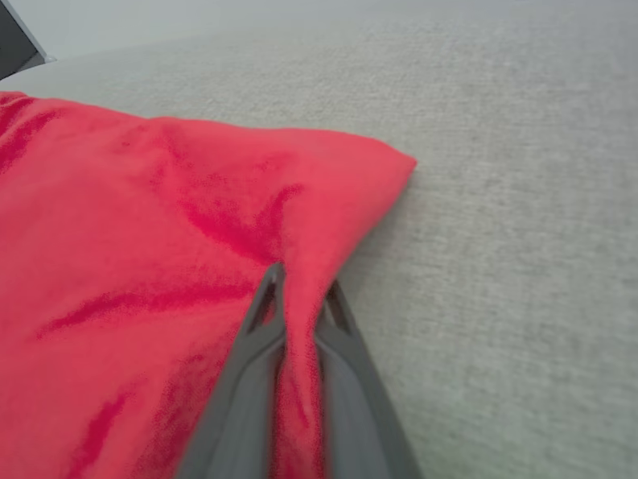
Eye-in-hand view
Q1. Camera distance of pixel (434, 237)?
A) 12.5 centimeters
B) 7.1 centimeters
A1. A

Q2. Distance of pixel (600, 439) from the lens?
A) 8.1 centimeters
B) 17.1 centimeters
A2. A

Q3. How far off is pixel (434, 237) from pixel (600, 439)?
A) 14.3 centimeters
B) 6.6 centimeters
C) 3.0 centimeters
D) 31.4 centimeters
A3. B

Q4. What distance separates pixel (53, 273) from the camera?
A) 4.7 centimeters
B) 11.5 centimeters
C) 7.3 centimeters
A4. B

Q5. Say the depth of pixel (606, 382).
A) 1.8 centimeters
B) 19.1 centimeters
C) 8.7 centimeters
D) 4.0 centimeters
A5. C

